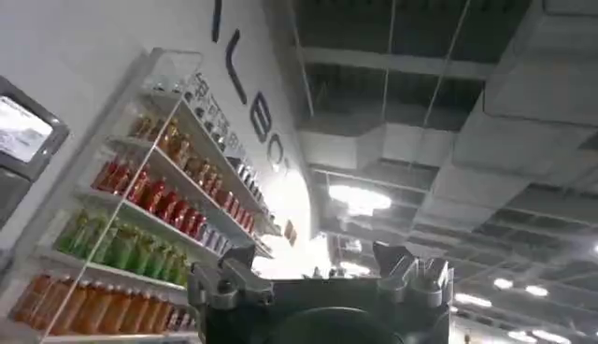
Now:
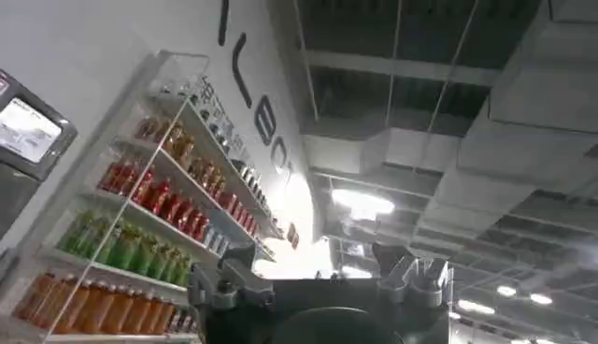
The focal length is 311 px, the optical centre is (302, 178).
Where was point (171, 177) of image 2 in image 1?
[167, 175]
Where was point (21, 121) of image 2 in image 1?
[10, 121]
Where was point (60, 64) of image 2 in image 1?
[51, 62]
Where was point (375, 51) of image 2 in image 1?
[369, 47]
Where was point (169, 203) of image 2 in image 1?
[165, 202]
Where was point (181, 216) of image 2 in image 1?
[178, 215]
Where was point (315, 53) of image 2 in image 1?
[310, 50]
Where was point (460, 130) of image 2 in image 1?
[455, 124]
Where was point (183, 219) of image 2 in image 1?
[180, 217]
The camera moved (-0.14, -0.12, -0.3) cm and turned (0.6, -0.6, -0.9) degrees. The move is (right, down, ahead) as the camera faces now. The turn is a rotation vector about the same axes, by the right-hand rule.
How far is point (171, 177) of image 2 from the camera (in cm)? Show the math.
In image 1: (167, 175)
Lens distortion: small
Without the rotation = (167, 175) rotated by (-0.6, 0.6, 0.9) degrees = (171, 176)
Shift in y = 176 - 177 = -1 px, too small to triangulate
Estimated depth ≈ 193.6 cm
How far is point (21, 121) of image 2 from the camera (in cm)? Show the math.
In image 1: (10, 121)
Lens distortion: small
Without the rotation = (10, 121) rotated by (-0.6, 0.6, 0.9) degrees = (18, 120)
Shift in x = 18 - 21 = -3 px, too small to triangulate
Estimated depth ≈ 48.9 cm
